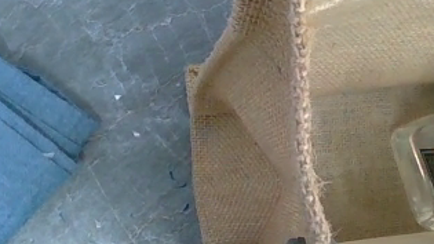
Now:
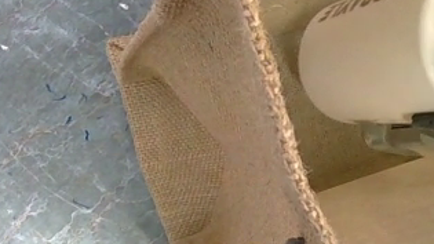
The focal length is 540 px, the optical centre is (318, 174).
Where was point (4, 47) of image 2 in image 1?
[136, 134]
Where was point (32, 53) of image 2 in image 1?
[160, 140]
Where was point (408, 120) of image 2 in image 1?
moved
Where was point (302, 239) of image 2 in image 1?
on the gripper
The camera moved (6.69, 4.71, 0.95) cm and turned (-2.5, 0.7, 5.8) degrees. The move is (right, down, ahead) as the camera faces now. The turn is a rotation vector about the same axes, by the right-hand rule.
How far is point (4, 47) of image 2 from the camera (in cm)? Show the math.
In image 1: (136, 134)
Lens distortion: small
Corrected for the turn = (136, 134) rotated by (2.5, -0.7, -5.8) degrees = (124, 129)
Shift in x = 124 - 4 = 120 px
Pixels from centre = 124 - 318 = -194 px
Depth = (focal length * move right - pixels from centre * move ahead) / shift = (540 * 6.69 - (-194) * 0.95) / 120 = (3612.6 - (-184.3)) / 120 = 3796.9 / 120 = 31.6 cm
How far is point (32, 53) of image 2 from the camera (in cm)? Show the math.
In image 1: (160, 140)
Lens distortion: small
Corrected for the turn = (160, 140) rotated by (2.5, -0.7, -5.8) degrees = (148, 133)
Shift in x = 148 - 32 = 116 px
Pixels from centre = 148 - 318 = -170 px
Depth = (focal length * move right - pixels from centre * move ahead) / shift = (540 * 6.69 - (-170) * 0.95) / 116 = (3612.6 - (-161.5)) / 116 = 3774.1 / 116 = 32.5 cm
